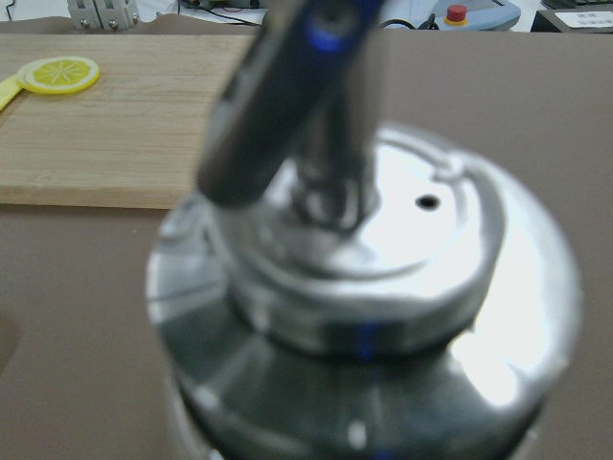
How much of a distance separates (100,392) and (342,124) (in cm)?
16.9

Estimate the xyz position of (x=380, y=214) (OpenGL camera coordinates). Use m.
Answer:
(0.032, 0.006, -0.196)

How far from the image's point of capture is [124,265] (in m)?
0.266

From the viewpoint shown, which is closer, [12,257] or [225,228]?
[225,228]

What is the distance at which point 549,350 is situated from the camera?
0.616 feet

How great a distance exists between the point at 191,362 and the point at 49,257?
157 millimetres

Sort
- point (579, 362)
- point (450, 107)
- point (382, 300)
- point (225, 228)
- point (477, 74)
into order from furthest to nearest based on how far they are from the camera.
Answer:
point (477, 74)
point (450, 107)
point (579, 362)
point (225, 228)
point (382, 300)

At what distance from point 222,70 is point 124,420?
301 mm

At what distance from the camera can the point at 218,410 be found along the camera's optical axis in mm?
158

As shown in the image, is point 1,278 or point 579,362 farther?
point 1,278

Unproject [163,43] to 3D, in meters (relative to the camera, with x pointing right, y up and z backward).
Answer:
(-0.144, 0.184, -0.440)

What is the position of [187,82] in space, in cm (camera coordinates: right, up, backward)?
(-10.4, 12.6, -38.4)

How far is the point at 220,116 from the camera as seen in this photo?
0.152 m

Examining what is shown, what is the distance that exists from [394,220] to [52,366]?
0.184 m

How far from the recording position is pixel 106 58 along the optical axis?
420 mm

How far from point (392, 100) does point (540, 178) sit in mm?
141

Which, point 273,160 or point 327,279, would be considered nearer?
point 273,160

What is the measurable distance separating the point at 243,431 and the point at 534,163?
27.9cm

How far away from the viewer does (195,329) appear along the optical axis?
0.176m

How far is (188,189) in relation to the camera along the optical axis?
28.8 cm

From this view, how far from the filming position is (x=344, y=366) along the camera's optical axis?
16.1 cm

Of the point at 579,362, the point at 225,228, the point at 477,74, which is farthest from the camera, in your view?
the point at 477,74

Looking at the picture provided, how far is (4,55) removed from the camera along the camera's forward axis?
0.432 meters
